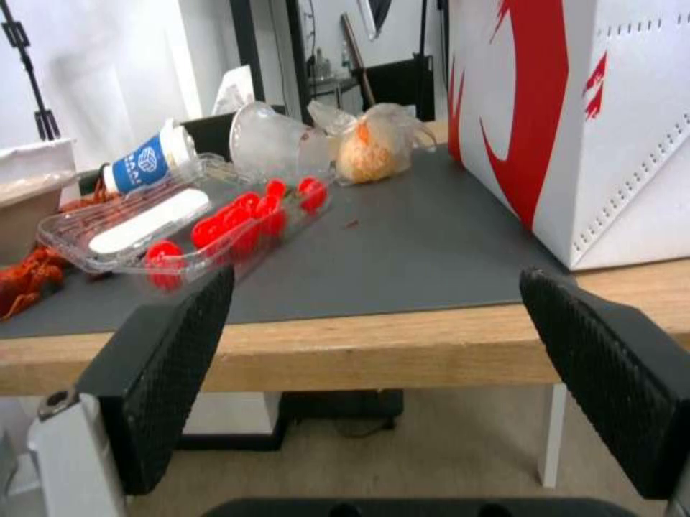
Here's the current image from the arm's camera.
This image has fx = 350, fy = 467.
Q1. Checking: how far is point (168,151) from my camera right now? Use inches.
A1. 20.4

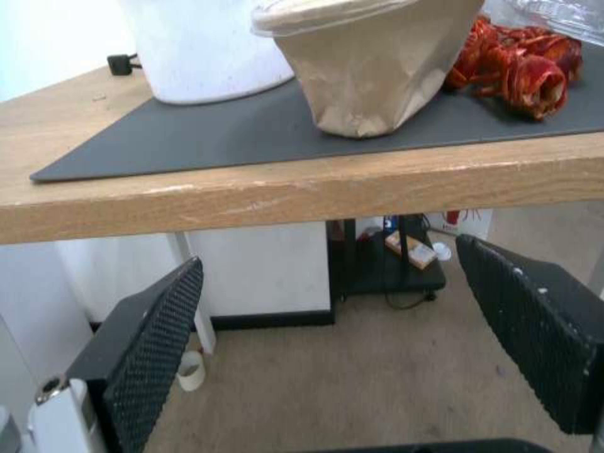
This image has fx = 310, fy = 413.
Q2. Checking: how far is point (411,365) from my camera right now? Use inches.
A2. 38.4

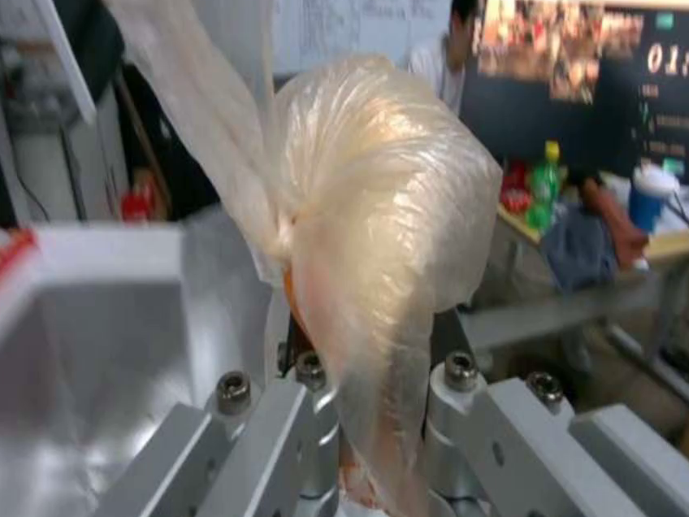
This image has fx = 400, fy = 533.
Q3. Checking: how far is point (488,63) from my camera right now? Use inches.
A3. 42.6

